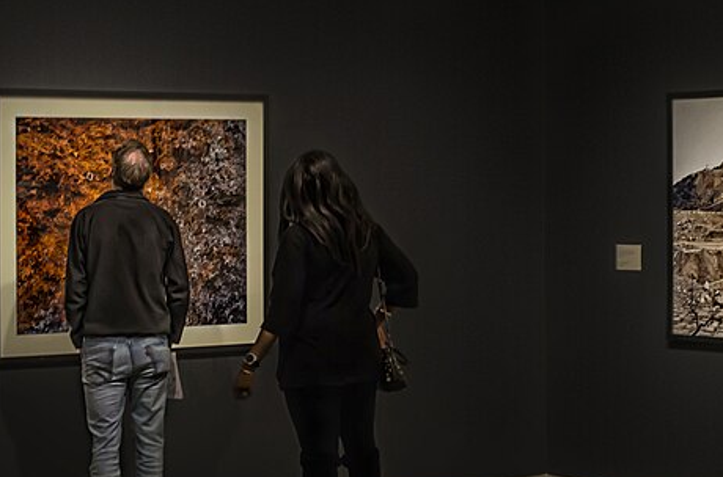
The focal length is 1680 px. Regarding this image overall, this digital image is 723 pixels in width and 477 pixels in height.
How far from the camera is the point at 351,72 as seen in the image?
736 cm

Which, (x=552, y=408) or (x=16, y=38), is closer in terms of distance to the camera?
(x=16, y=38)

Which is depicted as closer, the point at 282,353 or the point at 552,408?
the point at 282,353

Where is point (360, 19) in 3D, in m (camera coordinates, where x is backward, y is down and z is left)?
(-7.37, -0.96, 0.00)

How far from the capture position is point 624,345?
760 centimetres

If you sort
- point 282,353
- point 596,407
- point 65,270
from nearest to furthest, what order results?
point 282,353 → point 65,270 → point 596,407

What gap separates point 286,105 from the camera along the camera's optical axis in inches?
283

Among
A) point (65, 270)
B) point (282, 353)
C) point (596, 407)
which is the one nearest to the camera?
point (282, 353)

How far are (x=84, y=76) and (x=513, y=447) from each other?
2731mm

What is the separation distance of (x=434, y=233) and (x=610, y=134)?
92 centimetres

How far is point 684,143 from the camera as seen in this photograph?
7.30 meters

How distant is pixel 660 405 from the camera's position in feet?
24.4

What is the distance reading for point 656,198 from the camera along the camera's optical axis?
24.4 ft

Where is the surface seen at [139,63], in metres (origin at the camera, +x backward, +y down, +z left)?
(-6.79, -0.71, 0.90)

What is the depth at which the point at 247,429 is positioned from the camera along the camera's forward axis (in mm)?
7127

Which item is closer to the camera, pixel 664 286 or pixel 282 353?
pixel 282 353

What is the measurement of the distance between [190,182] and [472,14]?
1.68 metres

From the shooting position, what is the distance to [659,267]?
743 cm

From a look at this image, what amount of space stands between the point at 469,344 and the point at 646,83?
144cm

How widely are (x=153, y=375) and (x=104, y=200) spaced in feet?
2.20

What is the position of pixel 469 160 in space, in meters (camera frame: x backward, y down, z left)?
(-7.74, -0.36, -0.50)

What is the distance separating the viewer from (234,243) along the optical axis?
276 inches

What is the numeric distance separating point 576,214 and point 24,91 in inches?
106
